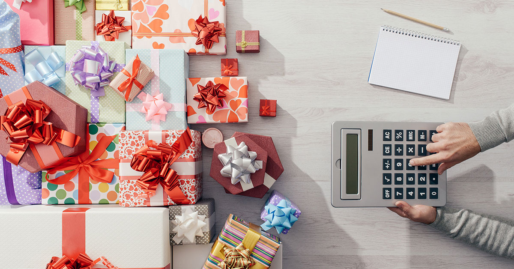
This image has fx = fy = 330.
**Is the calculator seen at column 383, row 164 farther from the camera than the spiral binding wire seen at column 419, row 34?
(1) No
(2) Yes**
1

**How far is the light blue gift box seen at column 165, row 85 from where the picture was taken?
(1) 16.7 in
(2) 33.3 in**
2

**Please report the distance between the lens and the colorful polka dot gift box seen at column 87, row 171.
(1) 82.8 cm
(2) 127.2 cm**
1

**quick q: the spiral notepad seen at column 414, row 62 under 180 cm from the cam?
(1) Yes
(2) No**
1

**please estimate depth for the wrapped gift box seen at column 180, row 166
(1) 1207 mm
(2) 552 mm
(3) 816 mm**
3

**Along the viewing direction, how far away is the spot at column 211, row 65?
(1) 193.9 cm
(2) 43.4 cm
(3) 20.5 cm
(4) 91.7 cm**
4

